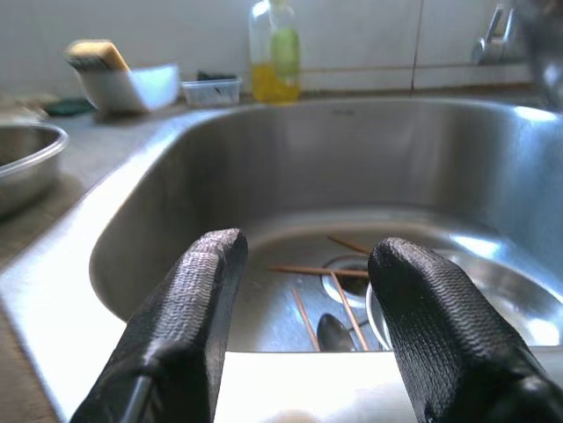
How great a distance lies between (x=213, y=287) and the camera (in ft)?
0.224

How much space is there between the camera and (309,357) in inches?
4.58

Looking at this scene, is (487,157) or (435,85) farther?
(435,85)

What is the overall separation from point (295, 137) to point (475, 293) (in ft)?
1.551

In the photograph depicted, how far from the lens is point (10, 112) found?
494 mm

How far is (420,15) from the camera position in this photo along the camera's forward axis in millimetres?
519

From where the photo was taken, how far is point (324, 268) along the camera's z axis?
0.496m

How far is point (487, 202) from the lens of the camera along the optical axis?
1.601 feet

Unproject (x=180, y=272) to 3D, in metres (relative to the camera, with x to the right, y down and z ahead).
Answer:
(-0.020, 0.012, 0.070)

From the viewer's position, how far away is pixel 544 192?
1.365 ft

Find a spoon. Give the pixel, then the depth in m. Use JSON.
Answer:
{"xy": [334, 331], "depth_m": 0.380}

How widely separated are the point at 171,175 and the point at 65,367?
23.9 centimetres

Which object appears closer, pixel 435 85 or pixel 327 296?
pixel 327 296

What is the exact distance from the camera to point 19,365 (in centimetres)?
11.9

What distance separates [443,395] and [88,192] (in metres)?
0.255

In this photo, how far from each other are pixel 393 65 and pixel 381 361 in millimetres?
532

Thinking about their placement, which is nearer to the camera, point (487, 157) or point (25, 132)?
point (25, 132)

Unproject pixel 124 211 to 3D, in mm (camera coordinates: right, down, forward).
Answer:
(-106, 0, 236)
